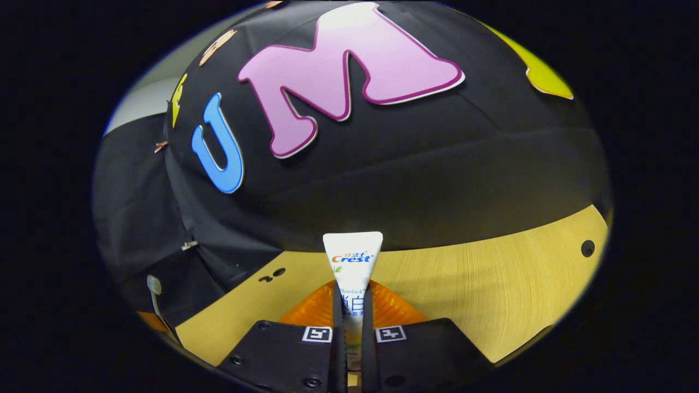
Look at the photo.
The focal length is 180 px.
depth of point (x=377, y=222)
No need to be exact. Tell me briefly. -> 34 centimetres.
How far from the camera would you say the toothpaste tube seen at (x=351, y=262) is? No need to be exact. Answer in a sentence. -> That's 12 centimetres.
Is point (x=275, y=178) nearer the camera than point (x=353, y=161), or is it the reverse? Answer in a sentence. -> It's point (x=353, y=161).
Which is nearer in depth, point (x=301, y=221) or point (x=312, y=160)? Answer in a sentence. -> I'd say point (x=312, y=160).
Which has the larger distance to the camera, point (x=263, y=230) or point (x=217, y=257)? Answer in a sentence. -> That would be point (x=217, y=257).
